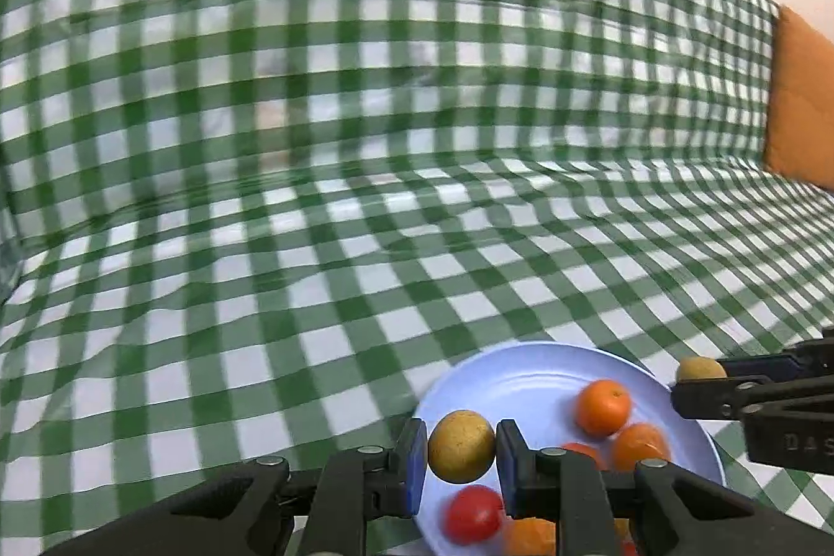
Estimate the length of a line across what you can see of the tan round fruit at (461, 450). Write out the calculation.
Actual size ≈ 2.2 cm
Endpoints: (461, 410), (461, 483)
Size in the image = 483 - 410 = 73 px
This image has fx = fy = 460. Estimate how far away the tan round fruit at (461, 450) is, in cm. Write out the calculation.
Distance from the camera = focal length * actual size / size in the image = 460 * 2.2 / 73 = 13.9 cm
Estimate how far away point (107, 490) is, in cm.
20.3
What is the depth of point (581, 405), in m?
0.29
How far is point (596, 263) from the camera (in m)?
0.45
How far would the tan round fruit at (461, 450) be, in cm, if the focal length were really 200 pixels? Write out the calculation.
Distance from the camera = focal length * actual size / size in the image = 200 * 2.2 / 73 = 6.0 cm
